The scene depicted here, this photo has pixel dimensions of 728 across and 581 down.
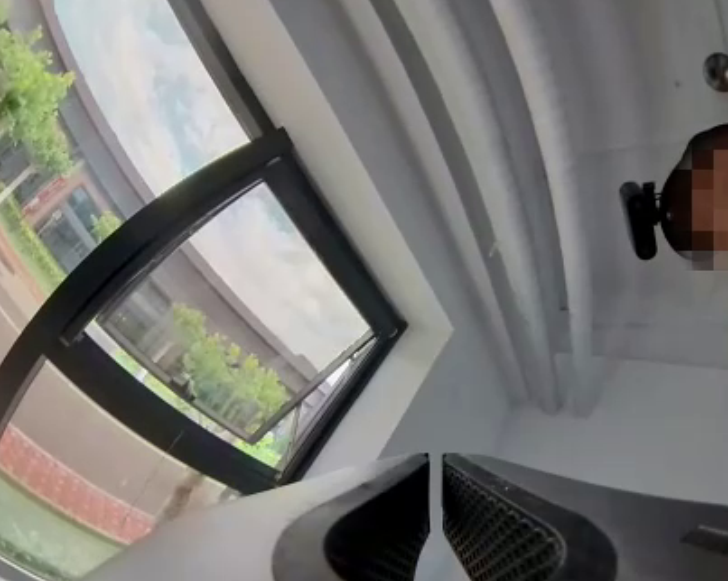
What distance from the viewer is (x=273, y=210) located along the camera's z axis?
3.102 ft

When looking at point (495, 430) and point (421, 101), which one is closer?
point (421, 101)

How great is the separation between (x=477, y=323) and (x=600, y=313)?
1399 millimetres

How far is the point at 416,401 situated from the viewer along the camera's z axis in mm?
848

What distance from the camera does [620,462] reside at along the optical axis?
800 millimetres

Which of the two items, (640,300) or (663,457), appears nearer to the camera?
(663,457)

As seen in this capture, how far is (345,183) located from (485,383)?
106.6cm

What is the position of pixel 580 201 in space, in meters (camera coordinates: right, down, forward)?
(0.563, -0.265, 0.579)

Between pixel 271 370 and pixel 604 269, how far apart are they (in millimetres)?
2286

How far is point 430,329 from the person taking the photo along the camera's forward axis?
42.22 inches

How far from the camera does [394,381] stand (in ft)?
3.124

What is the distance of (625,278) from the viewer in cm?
147.7

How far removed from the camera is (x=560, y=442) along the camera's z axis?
109.1cm

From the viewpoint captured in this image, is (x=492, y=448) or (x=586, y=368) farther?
(x=492, y=448)

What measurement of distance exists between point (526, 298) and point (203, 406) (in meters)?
1.265

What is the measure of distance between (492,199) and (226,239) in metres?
0.841

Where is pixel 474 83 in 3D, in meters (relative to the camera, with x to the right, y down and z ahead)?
(0.241, -0.528, 0.571)

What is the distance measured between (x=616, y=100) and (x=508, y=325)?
144.6 centimetres

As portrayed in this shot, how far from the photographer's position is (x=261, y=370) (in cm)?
103.5

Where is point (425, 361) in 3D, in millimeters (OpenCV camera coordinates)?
(214, 256, 935)

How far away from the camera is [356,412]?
0.944m
